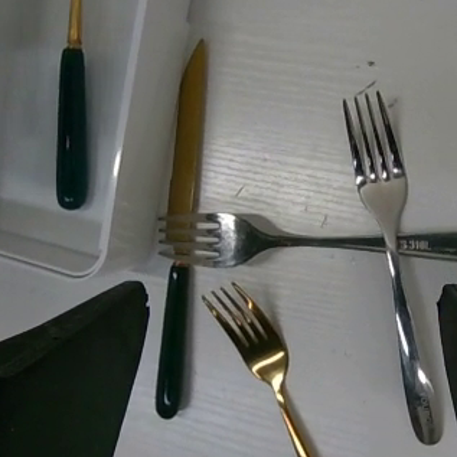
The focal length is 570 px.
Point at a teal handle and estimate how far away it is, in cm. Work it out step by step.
Location: (170, 379)
Edges: (166, 418), (182, 264)
Size in the image = √((182 - 166)² + (418 - 264)²) = 155 px
Real size ≈ 8.1 cm
Depth = focal length × real size / size in the image = 570 × 8.1 / 155 = 29.8 cm
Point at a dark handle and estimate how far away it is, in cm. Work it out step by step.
Location: (71, 123)
Edges: (72, 48), (72, 209)
Size in the image = 209 - 48 = 161 px
Real size ≈ 8.3 cm
Depth = focal length × real size / size in the image = 570 × 8.3 / 161 = 29.4 cm
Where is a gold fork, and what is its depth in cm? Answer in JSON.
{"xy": [247, 325], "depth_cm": 28.7}
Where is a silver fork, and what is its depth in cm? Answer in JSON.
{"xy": [381, 180], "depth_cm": 26.6}
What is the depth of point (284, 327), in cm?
28.3
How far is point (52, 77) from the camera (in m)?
0.307
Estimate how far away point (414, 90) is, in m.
0.261
